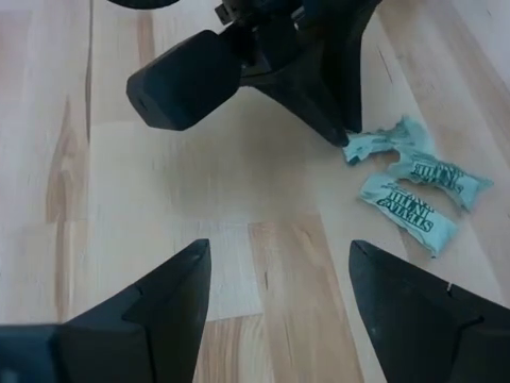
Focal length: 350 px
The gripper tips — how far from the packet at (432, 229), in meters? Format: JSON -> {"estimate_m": 0.123}
